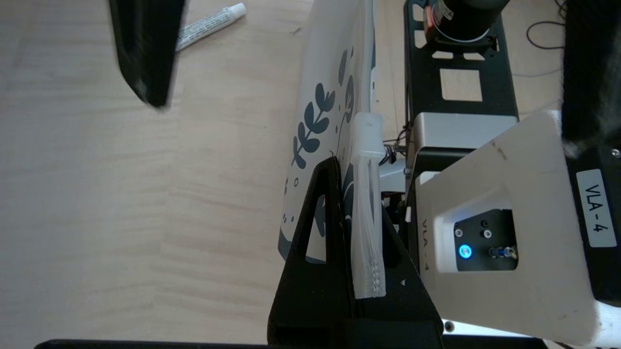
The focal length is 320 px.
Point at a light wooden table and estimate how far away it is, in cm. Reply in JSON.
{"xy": [97, 193], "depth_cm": 22.5}
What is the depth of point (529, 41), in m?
1.246
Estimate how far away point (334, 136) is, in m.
0.132
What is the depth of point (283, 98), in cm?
25.8
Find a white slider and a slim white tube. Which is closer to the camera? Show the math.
White slider: at (367, 138), depth ≈ 8.3 cm
Slim white tube: at (208, 26), depth ≈ 26.6 cm
Depths: 8.3 < 26.6
Closer to the camera: white slider
